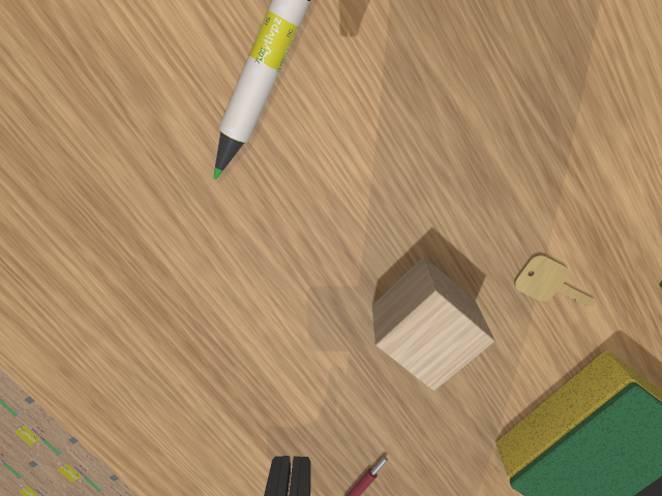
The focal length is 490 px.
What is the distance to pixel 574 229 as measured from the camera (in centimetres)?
30.0

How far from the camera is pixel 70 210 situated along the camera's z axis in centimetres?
30.8

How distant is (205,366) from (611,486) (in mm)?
285

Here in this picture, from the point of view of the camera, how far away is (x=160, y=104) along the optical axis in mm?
281

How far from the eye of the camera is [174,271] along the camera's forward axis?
0.321 metres

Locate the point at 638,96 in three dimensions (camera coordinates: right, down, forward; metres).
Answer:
(0.169, -0.083, 0.270)

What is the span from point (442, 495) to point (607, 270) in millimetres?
215

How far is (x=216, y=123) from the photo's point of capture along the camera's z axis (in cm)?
28.4

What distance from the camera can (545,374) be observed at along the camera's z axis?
1.118 feet

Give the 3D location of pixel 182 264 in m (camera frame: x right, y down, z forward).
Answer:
(-0.096, 0.010, 0.319)

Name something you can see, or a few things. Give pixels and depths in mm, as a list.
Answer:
- key (547, 280): 311 mm
- cube (429, 324): 275 mm
- sponge (589, 436): 309 mm
- marker (258, 76): 257 mm
- plug (366, 478): 374 mm

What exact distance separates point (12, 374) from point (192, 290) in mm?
157

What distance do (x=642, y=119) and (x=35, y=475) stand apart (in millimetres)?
1814

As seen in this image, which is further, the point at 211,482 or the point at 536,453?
the point at 211,482

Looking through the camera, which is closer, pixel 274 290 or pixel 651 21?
pixel 651 21

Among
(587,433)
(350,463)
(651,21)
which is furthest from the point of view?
(350,463)

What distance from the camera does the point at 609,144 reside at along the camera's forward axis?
0.919ft

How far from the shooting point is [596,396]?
31.3cm
